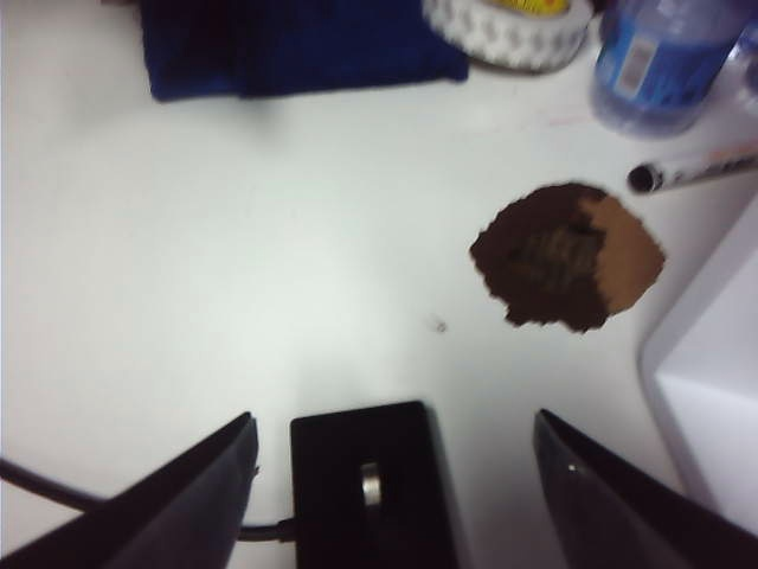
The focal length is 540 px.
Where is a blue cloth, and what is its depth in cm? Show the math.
Location: (249, 48)
Opposite edges: (145, 50), (457, 50)
Size in the image = 457 - 145 = 312 px
True size: about 20.6 cm
Depth = focal length * true size / size in the image = 540 * 20.6 / 312 = 35.7 cm
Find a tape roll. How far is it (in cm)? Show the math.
Location: (501, 36)
Opposite edges: (442, 35), (584, 35)
Size in the image = 584 - 442 = 142 px
True size: about 9.3 cm
Depth = focal length * true size / size in the image = 540 * 9.3 / 142 = 35.4 cm
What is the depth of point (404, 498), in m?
0.177
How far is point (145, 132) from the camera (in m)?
0.320
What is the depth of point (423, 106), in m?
0.337
